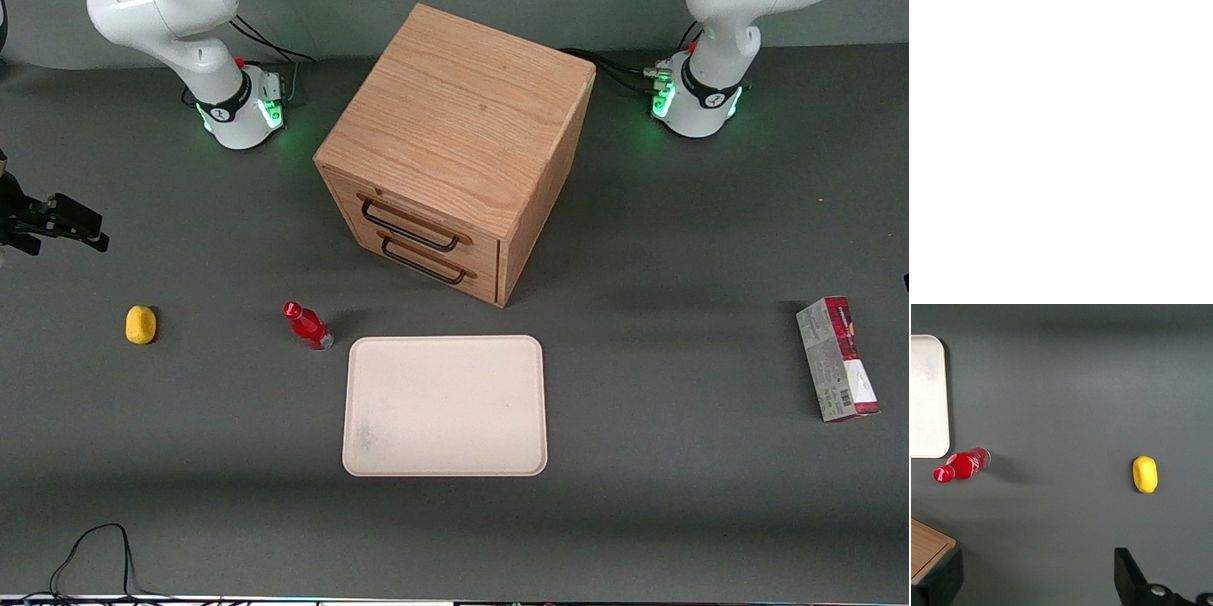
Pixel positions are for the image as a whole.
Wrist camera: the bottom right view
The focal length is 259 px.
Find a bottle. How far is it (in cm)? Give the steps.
Pixel: (963, 465)
Opposite edges: (958, 453), (966, 479)
Size in the image = sqrt((966 - 958)^2 + (479 - 453)^2) = 27 px
True size ≈ 5.3 cm
Distance = focal length * true size / size in the image = 259 * 5.3 / 27 = 50.8 cm
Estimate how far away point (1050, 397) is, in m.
0.571
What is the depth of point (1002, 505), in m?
0.609
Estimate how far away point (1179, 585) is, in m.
0.621
